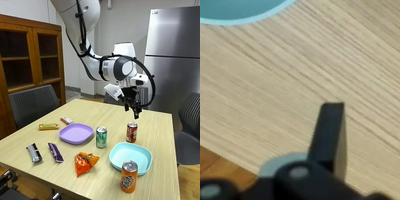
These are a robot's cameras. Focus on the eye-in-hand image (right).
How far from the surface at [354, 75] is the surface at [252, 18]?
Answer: 3.5 in
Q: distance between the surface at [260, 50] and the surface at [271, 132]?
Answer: 2.9 in
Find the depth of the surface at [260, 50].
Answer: 13.8 in
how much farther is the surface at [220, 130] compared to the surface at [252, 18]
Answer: 3.6 in
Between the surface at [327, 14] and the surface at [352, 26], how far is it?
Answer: 0.7 in
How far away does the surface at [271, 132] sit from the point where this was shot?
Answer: 15.6 in
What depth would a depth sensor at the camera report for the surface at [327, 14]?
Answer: 13.0 in
